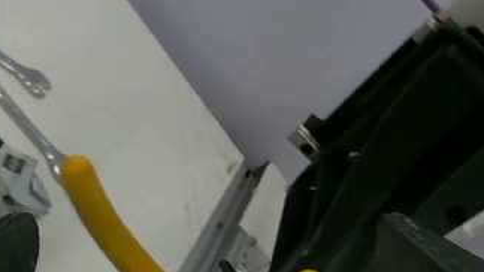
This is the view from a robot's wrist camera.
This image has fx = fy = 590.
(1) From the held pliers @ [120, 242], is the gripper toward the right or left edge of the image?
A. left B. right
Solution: B
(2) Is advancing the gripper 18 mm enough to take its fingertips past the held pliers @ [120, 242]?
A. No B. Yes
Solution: A
